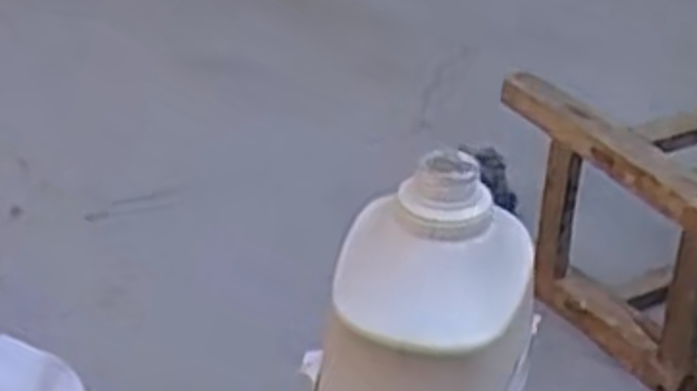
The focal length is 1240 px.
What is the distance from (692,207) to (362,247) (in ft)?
1.162

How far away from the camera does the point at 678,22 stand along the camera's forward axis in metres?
1.824

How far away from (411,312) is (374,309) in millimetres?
20

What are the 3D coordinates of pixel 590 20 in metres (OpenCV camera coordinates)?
(0.360, -0.263, 1.834)

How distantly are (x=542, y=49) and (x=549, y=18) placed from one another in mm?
48

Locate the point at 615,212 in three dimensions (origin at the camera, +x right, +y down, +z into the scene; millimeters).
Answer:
(276, 18, 1269)

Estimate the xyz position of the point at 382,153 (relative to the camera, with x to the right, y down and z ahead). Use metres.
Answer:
(0.041, -0.051, 1.498)

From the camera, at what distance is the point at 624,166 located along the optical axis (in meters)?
0.991

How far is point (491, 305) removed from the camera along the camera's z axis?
685mm

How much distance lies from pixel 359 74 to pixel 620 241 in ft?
1.521

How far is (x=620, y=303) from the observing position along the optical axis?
1.088 meters

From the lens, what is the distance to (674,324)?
98.8cm

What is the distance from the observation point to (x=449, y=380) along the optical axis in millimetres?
697

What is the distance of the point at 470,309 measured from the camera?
684 millimetres

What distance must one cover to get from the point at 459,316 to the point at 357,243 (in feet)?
0.241

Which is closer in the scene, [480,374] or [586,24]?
[480,374]

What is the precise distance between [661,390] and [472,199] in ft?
1.365

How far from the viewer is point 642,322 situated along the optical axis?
105.7 centimetres

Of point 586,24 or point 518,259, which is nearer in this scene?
point 518,259

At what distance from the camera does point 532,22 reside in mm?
1832
